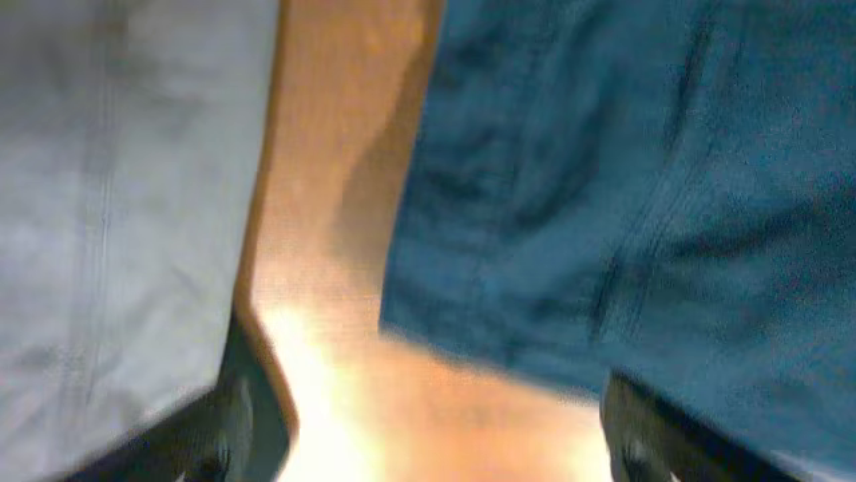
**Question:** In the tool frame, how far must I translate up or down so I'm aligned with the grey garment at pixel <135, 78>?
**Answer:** Up: 0.056 m

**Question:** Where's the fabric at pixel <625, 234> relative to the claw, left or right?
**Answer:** Right

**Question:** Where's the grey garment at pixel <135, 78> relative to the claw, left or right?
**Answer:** Left

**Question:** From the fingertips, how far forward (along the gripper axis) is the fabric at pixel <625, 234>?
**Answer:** 0.100 m

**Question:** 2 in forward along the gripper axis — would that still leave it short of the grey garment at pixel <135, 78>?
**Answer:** Yes

